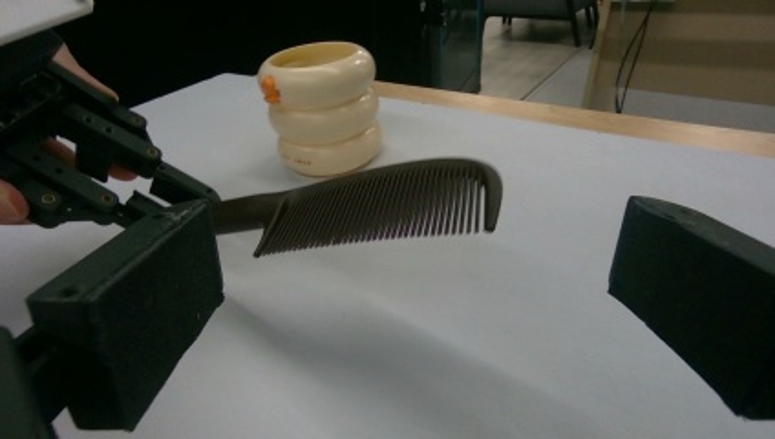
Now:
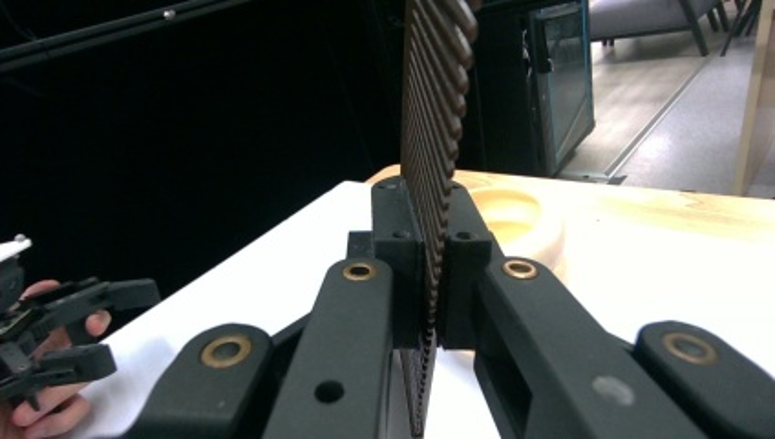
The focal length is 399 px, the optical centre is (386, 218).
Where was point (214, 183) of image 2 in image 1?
hidden
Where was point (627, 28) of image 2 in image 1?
[522, 9]
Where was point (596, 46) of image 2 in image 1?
[496, 23]
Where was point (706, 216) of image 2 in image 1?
[499, 110]
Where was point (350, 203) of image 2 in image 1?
[226, 89]
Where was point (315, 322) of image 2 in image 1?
on the gripper
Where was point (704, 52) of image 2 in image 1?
[577, 43]
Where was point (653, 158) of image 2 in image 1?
hidden
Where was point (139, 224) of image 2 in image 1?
out of view
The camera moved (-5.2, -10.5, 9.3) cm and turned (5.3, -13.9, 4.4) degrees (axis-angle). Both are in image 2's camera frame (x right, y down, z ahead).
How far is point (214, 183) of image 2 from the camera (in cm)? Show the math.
In image 1: hidden, so can't triangulate
Depth ≈ 116.0 cm
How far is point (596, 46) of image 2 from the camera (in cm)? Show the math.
In image 1: (496, 23)
Lens distortion: small
Without the rotation = (496, 23) rotated by (-5.3, 13.9, -4.4) degrees = (587, 39)
Shift in x = 587 − 596 = -9 px, too small to triangulate
Depth ≈ 357.8 cm
